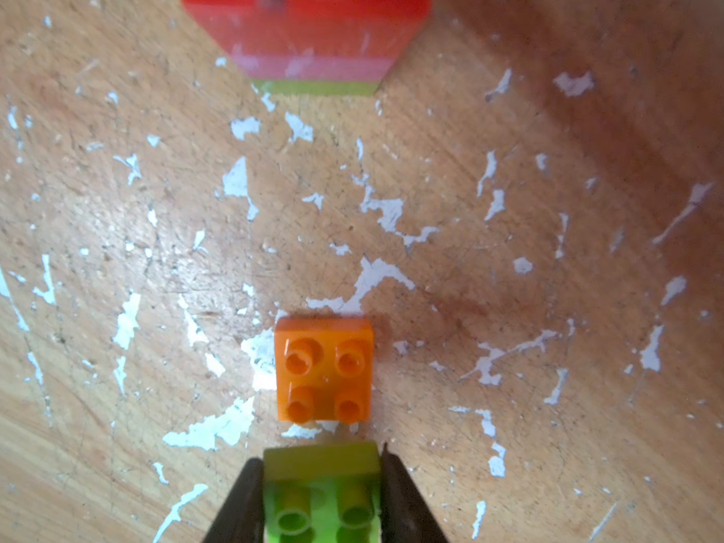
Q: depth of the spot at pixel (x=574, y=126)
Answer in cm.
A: 11.0 centimeters
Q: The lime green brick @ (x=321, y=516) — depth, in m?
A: 0.087 meters
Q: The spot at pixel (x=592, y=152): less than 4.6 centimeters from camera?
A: no
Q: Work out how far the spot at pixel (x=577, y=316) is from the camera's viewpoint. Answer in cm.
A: 12.8 centimeters
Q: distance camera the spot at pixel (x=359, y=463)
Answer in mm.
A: 87 millimeters
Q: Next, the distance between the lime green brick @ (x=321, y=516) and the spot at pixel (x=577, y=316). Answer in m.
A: 0.103 meters
